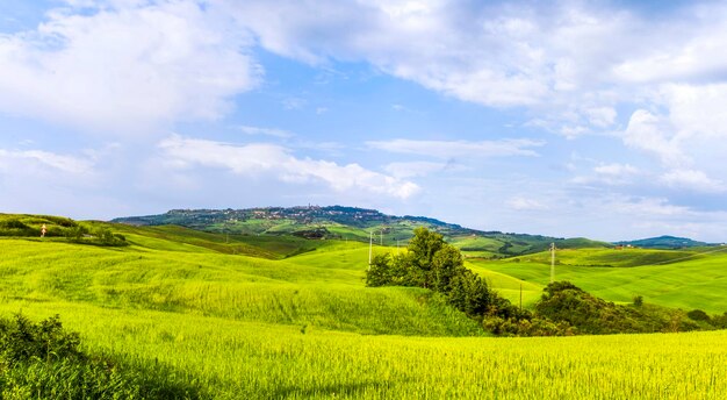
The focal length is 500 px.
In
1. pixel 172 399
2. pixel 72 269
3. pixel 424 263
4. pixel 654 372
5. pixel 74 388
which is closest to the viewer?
pixel 74 388

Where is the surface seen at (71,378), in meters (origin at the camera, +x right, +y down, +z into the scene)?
(-5.44, 3.32, 9.22)

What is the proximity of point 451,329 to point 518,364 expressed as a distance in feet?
115

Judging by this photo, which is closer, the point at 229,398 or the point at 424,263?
the point at 229,398

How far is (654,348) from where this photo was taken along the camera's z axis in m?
22.6

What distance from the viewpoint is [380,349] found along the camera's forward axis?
19.7 metres

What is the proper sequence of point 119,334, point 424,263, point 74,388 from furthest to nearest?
point 424,263 > point 119,334 > point 74,388

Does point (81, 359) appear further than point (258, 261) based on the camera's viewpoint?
No

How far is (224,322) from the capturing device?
101ft

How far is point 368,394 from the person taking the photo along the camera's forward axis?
10836 mm

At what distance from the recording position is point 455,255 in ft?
222

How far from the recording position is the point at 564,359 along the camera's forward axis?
1784 cm

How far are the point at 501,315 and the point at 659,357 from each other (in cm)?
4106

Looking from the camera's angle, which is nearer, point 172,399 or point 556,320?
point 172,399

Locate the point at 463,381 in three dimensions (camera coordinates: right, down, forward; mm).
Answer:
(2637, 4772, 13000)

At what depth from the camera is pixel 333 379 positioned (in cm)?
1295

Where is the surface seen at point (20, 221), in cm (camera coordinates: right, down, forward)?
(-5453, 341, 7869)

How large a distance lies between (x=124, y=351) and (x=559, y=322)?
68.4 m

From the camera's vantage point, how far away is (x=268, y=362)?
15195 mm

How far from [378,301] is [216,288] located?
1583 centimetres

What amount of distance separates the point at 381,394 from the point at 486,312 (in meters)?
48.8

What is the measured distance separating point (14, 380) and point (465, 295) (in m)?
51.6

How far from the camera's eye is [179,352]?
1612 cm
